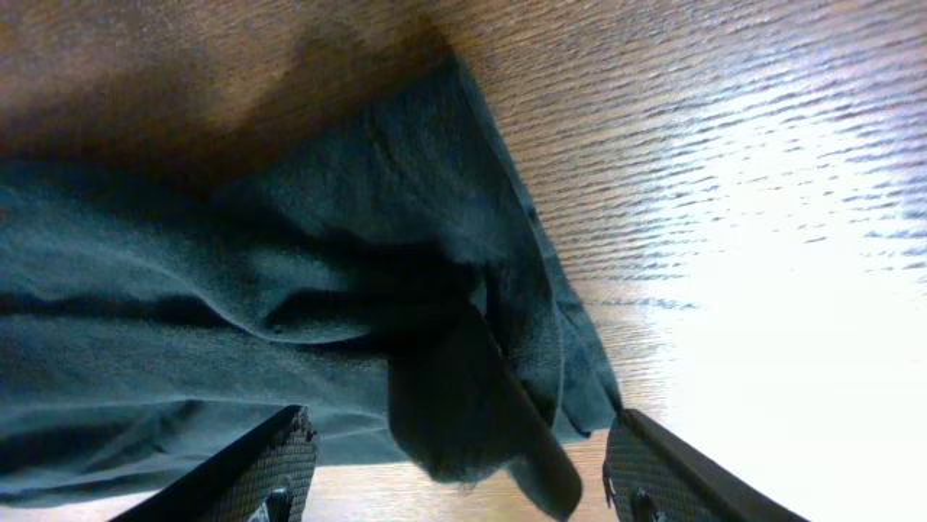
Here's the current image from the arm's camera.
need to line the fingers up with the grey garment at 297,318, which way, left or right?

left

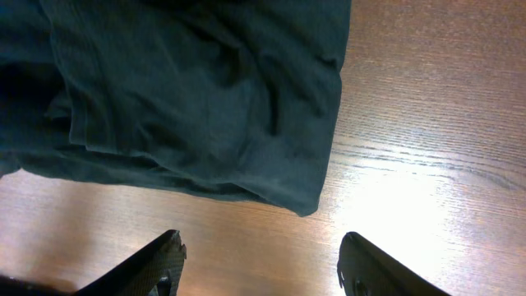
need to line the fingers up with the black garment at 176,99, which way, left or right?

left

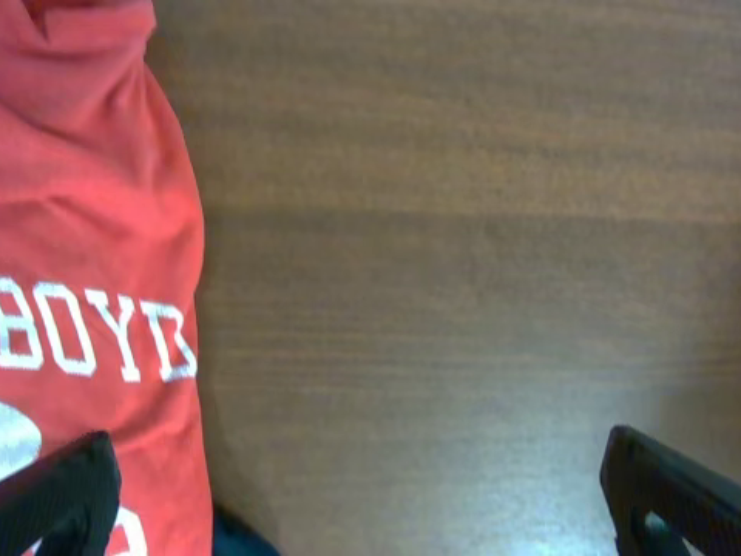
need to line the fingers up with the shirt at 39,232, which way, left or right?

left

